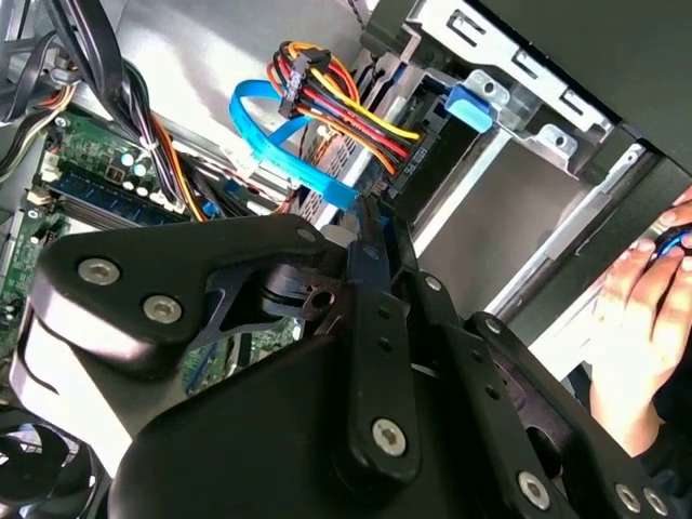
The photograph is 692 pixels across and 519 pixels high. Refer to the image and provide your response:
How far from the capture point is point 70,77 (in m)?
0.230

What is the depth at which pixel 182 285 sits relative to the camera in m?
0.077

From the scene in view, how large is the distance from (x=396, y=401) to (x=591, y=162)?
127 mm

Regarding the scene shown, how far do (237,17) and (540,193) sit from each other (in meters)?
0.206

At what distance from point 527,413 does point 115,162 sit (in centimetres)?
28.3

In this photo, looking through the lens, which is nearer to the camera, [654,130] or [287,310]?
[287,310]

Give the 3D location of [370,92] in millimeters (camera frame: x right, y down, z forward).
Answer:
(12, -77, 202)

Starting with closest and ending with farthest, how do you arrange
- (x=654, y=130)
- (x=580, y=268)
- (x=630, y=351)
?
(x=654, y=130) → (x=580, y=268) → (x=630, y=351)

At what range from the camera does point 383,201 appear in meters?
0.163

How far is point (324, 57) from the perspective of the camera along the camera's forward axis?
14.8 centimetres

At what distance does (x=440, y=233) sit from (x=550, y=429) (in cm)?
19.8

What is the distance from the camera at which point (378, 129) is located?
0.148 meters

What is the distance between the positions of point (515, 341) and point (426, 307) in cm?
2.7

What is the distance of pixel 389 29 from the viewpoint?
0.123 metres

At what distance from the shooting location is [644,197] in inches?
6.08

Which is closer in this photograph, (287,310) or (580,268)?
(287,310)

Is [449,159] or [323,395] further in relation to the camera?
[449,159]

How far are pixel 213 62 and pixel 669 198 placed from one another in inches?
10.14

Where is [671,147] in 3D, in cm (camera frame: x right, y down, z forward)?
(11.2, -3.7, 14.5)

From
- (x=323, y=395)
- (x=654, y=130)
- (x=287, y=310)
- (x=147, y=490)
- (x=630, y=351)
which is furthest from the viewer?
(x=630, y=351)

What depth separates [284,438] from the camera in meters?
0.065

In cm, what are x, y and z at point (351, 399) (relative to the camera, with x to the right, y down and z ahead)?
(0.1, 2.3, 6.8)

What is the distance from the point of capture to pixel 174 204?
27.8 cm
